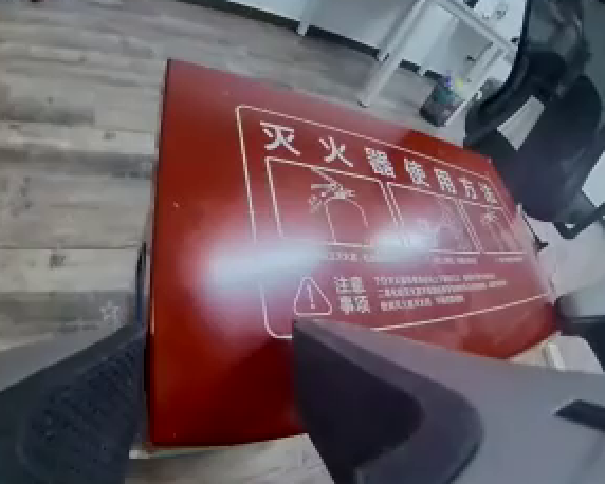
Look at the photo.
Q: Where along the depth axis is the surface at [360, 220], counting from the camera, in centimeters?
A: The surface at [360, 220] sits about 14 centimeters away.
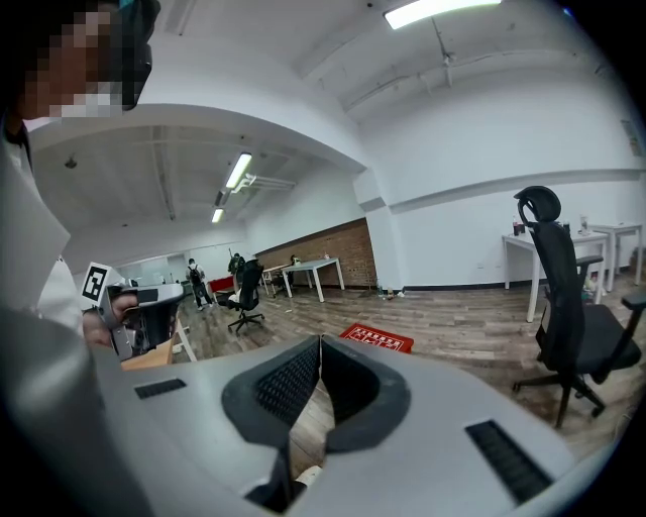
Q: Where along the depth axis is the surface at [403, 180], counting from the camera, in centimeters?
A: The surface at [403, 180] sits about 199 centimeters away.
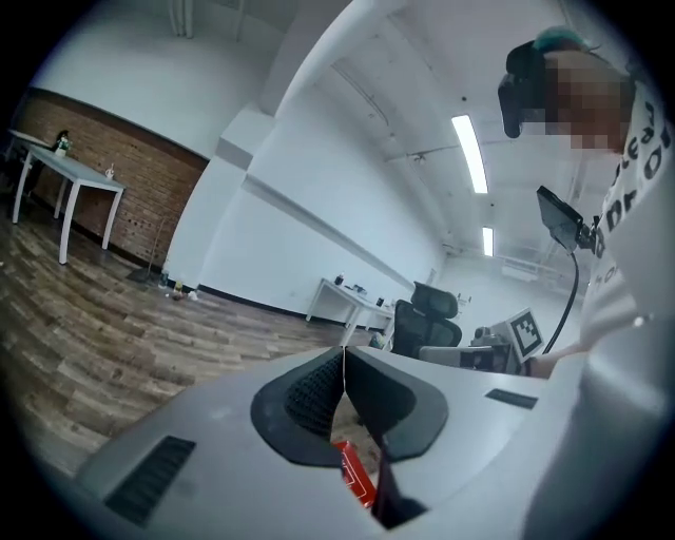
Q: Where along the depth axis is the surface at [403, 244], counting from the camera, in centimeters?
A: The surface at [403, 244] sits about 325 centimeters away.
